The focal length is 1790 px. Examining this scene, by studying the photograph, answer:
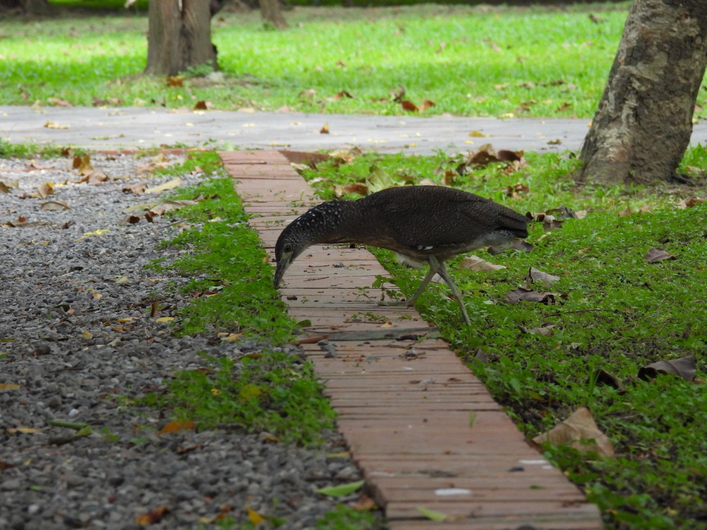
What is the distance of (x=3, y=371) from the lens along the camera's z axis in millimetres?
7992

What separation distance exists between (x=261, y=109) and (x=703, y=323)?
16230 mm

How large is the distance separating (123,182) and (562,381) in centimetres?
941

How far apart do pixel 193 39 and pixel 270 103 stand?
2.35 meters

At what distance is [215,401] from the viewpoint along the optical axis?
279 inches

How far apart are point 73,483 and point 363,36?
113ft

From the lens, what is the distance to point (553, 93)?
85.3 ft

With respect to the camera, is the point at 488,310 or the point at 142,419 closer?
the point at 142,419

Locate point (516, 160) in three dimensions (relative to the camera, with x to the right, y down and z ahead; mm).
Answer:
(1581, -1011, 17281)

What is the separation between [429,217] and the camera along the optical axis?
920 centimetres

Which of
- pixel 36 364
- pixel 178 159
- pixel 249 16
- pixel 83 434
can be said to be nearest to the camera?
pixel 83 434

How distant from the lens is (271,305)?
932 centimetres

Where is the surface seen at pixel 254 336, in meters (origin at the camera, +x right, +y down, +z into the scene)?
(-0.47, 0.34, 8.45)

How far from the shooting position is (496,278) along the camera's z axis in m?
11.3

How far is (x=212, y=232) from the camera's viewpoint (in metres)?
12.4

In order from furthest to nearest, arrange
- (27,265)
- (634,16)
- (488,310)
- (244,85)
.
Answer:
(244,85) → (634,16) → (27,265) → (488,310)

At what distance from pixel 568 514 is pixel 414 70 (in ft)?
83.2

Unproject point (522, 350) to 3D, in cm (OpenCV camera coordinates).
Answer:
(82, 42, 870)

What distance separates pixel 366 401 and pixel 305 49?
2935 cm

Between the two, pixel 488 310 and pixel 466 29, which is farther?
pixel 466 29

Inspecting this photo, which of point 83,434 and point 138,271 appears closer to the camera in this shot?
point 83,434

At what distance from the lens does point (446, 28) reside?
41312mm

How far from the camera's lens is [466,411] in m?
6.82
